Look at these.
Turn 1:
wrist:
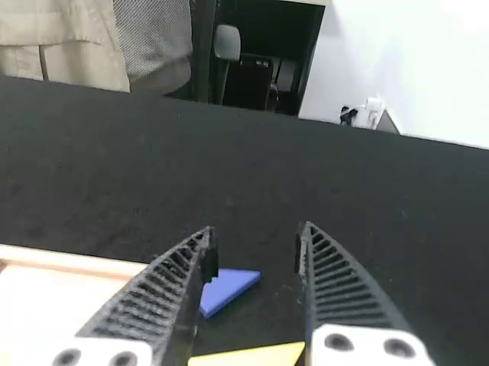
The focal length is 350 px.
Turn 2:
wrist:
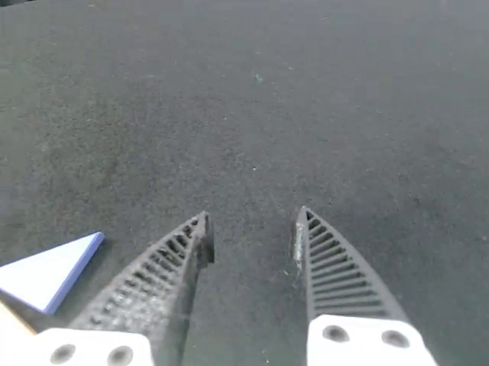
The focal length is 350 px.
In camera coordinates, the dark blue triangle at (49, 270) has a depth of 7.3 inches.
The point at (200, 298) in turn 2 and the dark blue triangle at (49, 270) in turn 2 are 3.2 inches apart.
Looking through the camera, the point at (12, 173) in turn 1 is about 11.7 inches away.
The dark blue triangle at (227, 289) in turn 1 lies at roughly 9.0 inches from the camera.
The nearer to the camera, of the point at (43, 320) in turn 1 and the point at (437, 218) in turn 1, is the point at (43, 320) in turn 1.
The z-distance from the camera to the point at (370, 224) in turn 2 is 8.2 inches.
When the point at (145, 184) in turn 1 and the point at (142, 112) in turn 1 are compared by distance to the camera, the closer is the point at (145, 184) in turn 1.
